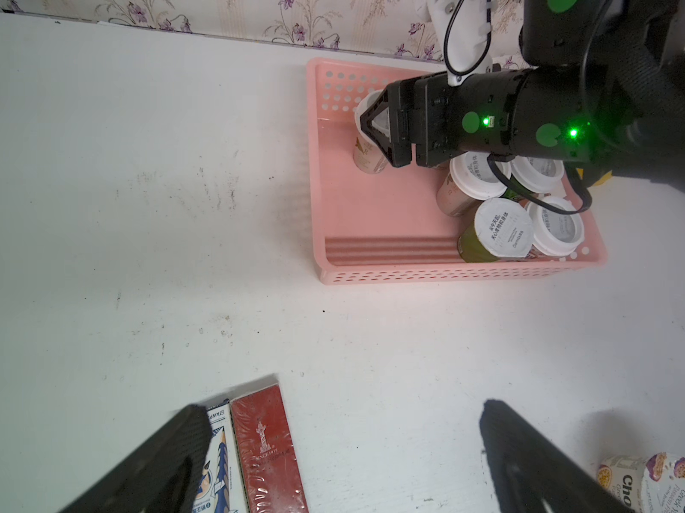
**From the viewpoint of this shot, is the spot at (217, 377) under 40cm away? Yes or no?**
Yes.

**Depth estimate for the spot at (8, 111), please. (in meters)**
~0.343m.

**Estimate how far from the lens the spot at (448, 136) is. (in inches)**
~9.6in.

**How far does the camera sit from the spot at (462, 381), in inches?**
~13.1in.

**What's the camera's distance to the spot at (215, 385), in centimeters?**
~29.0cm.

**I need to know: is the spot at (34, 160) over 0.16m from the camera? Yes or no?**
Yes.

